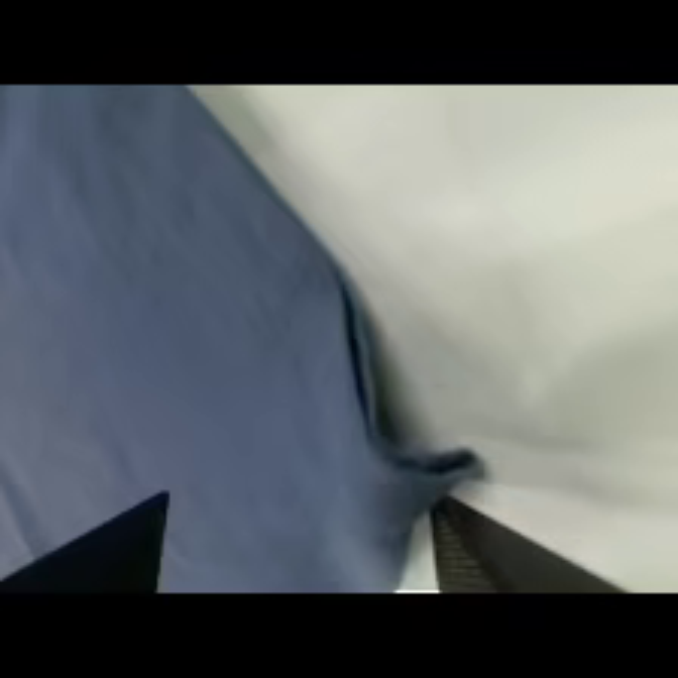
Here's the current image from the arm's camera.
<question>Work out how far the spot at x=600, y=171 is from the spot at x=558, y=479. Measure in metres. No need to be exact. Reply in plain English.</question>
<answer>The distance of the spot at x=600, y=171 from the spot at x=558, y=479 is about 0.07 m.</answer>
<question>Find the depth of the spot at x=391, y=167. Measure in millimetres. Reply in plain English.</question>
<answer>Along the camera's viewing axis, the spot at x=391, y=167 is 147 mm out.</answer>
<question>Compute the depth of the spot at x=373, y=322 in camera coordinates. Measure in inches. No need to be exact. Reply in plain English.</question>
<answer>The camera sees the spot at x=373, y=322 at a depth of 7 in.</answer>
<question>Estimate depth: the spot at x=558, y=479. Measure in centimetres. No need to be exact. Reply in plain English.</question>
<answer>Along the camera's viewing axis, the spot at x=558, y=479 is 16 cm out.</answer>
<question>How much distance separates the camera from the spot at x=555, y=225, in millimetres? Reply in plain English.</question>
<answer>The spot at x=555, y=225 sits 135 mm from the camera.</answer>
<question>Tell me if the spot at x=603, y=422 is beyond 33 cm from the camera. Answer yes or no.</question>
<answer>No.</answer>
